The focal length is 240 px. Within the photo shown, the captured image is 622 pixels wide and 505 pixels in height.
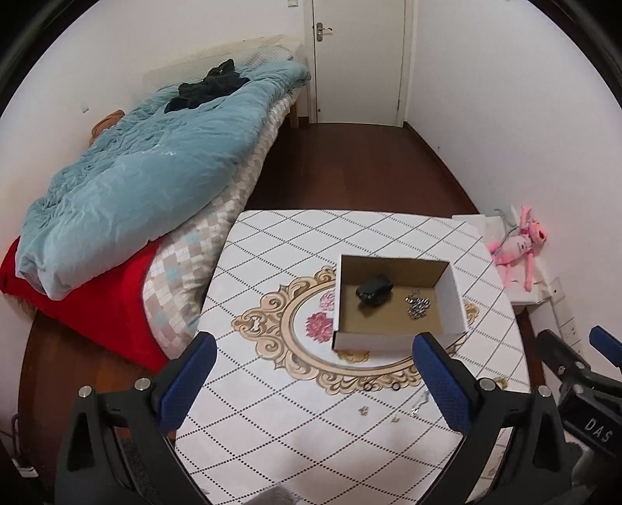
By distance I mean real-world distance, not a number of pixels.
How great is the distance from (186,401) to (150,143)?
3.096 feet

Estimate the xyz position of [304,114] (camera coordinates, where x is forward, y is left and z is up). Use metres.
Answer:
(1.932, 0.077, 1.414)

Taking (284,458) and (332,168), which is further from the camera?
(332,168)

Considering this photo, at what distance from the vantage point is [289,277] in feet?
1.308

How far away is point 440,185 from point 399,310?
1339 millimetres

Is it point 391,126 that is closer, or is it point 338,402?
point 338,402

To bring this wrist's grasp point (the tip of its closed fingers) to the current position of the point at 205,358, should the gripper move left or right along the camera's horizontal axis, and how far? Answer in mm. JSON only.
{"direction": "left", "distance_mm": 48}

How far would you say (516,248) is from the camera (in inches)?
25.44

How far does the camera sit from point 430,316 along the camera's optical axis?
0.340m

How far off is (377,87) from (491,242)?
69.72 inches

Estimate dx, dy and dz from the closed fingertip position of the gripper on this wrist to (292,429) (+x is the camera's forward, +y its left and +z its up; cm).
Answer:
(12.1, 2.5, -17.6)

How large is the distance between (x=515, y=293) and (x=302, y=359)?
2.587 feet

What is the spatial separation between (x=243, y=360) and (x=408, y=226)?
0.401 metres

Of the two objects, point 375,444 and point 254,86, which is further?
point 254,86

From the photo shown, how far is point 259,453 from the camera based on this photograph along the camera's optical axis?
0.228m

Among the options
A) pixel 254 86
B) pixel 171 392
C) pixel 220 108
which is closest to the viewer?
pixel 171 392

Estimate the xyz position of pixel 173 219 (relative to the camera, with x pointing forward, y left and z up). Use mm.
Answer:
(401, 269, 87)

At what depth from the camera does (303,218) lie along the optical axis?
0.487m

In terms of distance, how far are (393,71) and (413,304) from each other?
219.5cm

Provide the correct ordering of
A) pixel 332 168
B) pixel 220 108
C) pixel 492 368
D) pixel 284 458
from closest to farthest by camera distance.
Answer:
pixel 284 458
pixel 492 368
pixel 220 108
pixel 332 168

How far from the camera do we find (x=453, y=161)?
4.061 feet

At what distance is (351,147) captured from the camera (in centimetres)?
164.1

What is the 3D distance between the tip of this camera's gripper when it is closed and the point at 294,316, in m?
0.229

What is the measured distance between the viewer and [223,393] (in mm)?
279

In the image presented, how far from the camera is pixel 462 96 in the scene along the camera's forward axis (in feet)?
3.074

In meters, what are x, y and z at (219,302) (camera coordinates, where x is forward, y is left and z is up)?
(0.369, 0.153, -0.064)

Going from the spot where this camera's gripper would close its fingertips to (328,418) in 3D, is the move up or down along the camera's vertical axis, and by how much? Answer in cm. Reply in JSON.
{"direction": "down", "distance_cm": 16.3}
